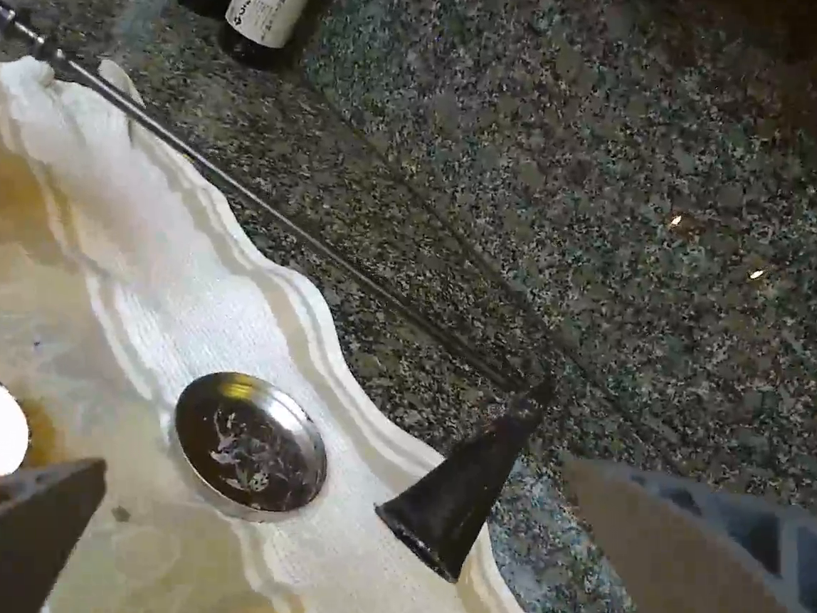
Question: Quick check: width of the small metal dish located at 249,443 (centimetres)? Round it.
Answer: 8

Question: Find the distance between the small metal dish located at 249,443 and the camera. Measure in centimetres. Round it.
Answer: 34

